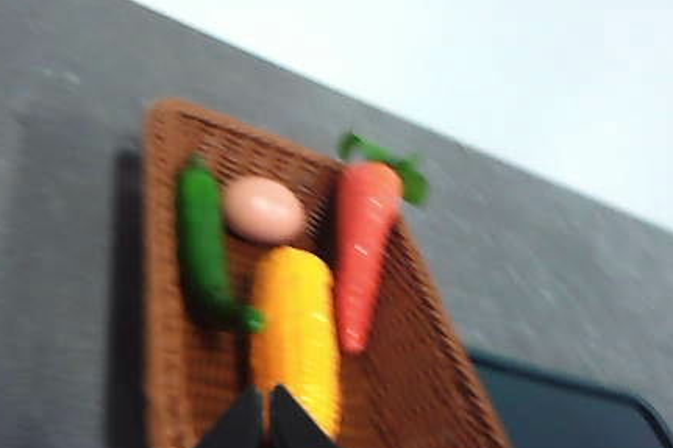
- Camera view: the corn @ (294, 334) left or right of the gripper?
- Should be right.
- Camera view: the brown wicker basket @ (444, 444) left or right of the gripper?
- Should be right.
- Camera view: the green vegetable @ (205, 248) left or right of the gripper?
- Should be left.
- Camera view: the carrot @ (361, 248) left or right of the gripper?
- Should be right.
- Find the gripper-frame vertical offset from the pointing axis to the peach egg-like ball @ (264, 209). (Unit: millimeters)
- It's 75 millimeters down.
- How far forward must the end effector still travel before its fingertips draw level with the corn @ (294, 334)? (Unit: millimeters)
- 215 millimeters along the approach axis.
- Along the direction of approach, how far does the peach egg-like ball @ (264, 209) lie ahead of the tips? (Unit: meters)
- 0.333 meters.
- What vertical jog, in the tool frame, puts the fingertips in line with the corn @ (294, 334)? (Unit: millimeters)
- The up/down move of the end effector in its own frame that lines it up with the corn @ (294, 334) is 103 millimeters down.
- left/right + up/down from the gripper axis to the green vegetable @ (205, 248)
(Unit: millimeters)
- Move the gripper 36 millimeters left and 80 millimeters down.
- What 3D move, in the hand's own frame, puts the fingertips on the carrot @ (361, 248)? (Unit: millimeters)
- Measured from the fingertips in the gripper frame, the carrot @ (361, 248) lies 61 millimeters right, 101 millimeters down and 328 millimeters forward.
